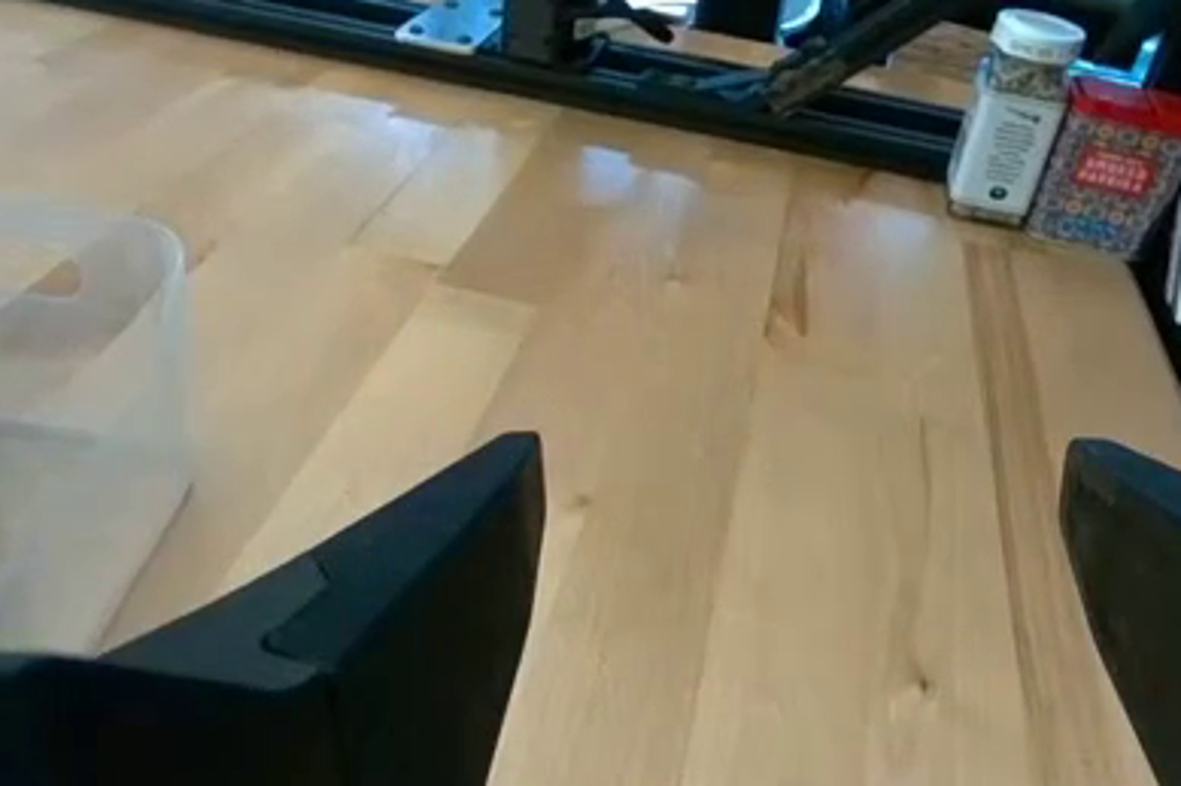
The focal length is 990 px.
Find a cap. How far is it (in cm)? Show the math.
Location: (1033, 37)
Edge pixels: (993, 26), (1081, 48)
Size in the image = √((1081 − 993)² + (48 − 26)²) = 91 px
True size ≈ 4.4 cm
Distance from the camera = focal length × true size ÷ size in the image = 990 × 4.4 ÷ 91 = 47.9 cm
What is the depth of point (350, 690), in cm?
6.2
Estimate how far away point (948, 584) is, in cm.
32.3
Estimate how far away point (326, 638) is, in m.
0.06
